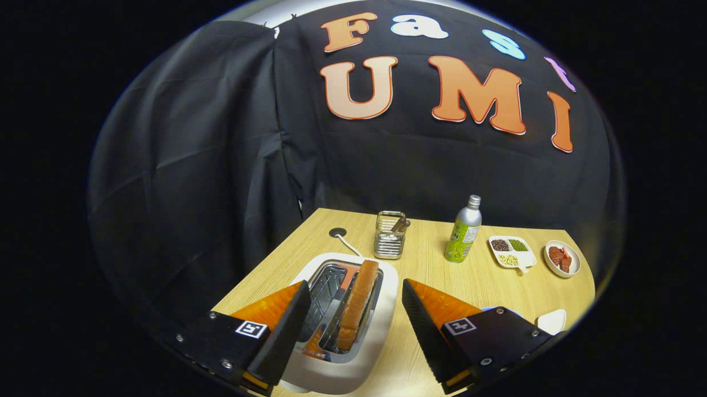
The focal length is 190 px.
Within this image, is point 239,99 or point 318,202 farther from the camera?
point 318,202

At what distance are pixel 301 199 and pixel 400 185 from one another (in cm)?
50.4

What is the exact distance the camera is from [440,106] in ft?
1.693

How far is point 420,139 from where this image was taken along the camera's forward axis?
609mm

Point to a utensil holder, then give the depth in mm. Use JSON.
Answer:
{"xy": [390, 234], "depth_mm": 413}

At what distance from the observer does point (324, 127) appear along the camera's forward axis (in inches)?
29.44

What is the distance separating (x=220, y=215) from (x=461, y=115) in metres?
0.959

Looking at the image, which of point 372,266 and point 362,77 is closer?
point 372,266

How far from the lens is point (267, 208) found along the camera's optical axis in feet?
2.561

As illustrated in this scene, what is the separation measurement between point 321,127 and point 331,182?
0.993ft

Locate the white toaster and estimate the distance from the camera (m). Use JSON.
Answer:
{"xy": [379, 342], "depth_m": 0.117}

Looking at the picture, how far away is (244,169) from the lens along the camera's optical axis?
0.653 meters

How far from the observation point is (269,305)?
0.092 metres

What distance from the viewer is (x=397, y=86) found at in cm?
53.8

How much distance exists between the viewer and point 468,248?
38.3cm

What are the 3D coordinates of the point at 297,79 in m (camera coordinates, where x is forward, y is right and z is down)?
(0.665, -0.260, -0.638)

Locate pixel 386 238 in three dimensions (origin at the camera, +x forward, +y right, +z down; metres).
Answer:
(0.441, 0.081, 0.112)

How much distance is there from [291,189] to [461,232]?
76.8 centimetres

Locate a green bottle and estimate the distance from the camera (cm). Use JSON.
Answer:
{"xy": [463, 237], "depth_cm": 37.7}

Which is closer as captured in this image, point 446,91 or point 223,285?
point 446,91
